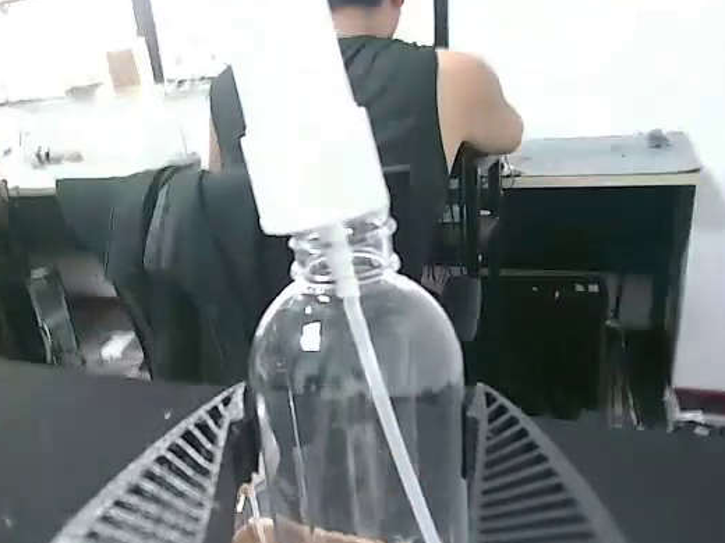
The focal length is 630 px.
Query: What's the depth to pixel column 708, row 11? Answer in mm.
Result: 1601
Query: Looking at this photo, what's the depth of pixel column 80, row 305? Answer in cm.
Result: 264.2
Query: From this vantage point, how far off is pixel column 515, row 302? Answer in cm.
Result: 174.0
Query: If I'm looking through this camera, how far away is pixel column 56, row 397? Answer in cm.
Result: 55.8
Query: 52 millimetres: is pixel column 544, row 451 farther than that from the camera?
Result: Yes.
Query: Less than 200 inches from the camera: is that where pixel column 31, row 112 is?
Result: Yes.
